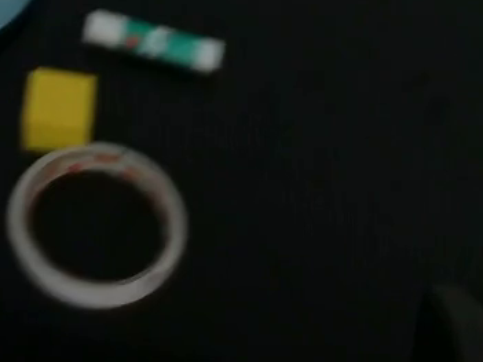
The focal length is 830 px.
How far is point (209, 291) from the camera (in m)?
0.457
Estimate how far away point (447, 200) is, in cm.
50.8
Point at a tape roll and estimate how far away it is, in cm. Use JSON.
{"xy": [116, 161], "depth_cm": 48.1}
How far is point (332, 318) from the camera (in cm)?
45.7
